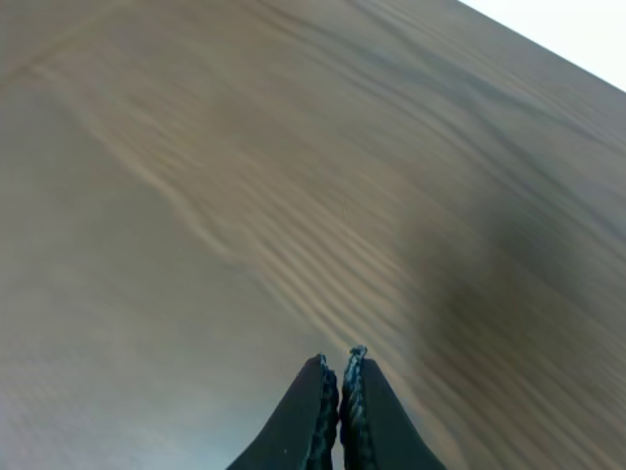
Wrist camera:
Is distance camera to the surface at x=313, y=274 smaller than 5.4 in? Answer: no
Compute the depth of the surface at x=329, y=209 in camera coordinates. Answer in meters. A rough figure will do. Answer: It's roughly 0.34 m from the lens.
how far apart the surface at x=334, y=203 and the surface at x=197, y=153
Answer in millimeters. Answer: Roughly 130 mm in a straight line.
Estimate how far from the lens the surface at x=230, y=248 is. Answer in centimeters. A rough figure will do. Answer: 34 cm.
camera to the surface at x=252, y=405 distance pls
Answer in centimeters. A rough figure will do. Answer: I'd say 29 cm.
